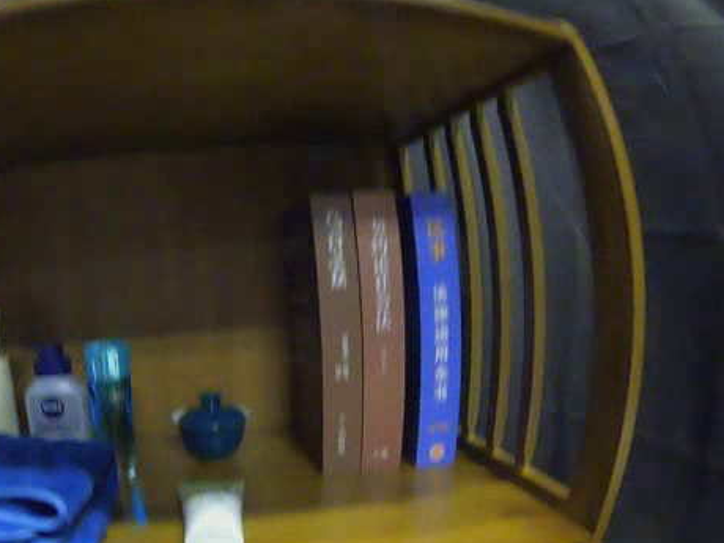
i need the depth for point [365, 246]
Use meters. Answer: 0.438m
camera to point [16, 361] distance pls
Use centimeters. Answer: 47.3cm
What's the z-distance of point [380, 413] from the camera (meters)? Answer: 0.434m
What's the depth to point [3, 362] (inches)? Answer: 14.7in
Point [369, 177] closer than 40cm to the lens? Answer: No
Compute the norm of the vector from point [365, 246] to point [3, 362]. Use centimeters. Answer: 34.6cm
